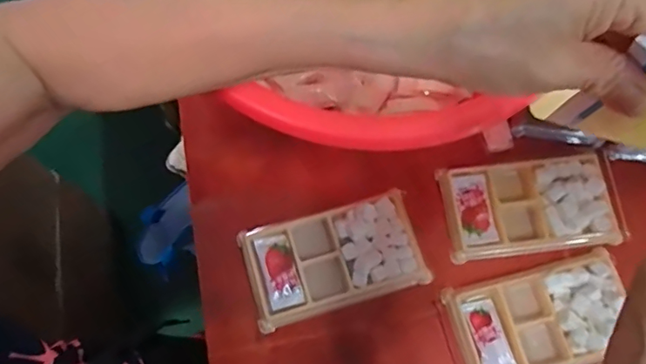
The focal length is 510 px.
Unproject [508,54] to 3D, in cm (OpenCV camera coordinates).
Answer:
(7.2, -4.9, 19.8)

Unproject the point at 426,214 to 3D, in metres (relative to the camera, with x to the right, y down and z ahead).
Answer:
(0.085, 0.027, 0.423)

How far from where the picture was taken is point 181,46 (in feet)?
0.786

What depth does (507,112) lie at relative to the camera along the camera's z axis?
321mm

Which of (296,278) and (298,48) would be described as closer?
(298,48)

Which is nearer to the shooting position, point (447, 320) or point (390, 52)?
point (390, 52)

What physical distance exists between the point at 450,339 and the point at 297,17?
0.905 ft

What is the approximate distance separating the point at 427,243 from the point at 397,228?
0.027 meters

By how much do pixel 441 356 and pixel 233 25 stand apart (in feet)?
0.942

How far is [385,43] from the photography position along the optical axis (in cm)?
20.5

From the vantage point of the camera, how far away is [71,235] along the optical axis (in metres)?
0.900

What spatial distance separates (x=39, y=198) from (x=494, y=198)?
0.624 metres

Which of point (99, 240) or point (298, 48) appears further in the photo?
point (99, 240)

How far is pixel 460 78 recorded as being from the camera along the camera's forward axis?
0.209 m

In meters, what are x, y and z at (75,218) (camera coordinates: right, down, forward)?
(-0.427, 0.062, 0.886)

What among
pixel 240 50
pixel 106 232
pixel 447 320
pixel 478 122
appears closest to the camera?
pixel 240 50

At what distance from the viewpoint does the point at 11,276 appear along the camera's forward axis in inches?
28.86

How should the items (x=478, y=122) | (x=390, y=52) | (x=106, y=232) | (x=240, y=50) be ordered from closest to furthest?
(x=390, y=52) < (x=240, y=50) < (x=478, y=122) < (x=106, y=232)

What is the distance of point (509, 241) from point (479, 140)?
8.8 centimetres

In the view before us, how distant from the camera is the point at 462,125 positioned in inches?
12.67

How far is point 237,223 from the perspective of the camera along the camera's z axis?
1.384 ft

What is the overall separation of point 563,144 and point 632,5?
0.260 meters

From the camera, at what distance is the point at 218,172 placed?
432mm
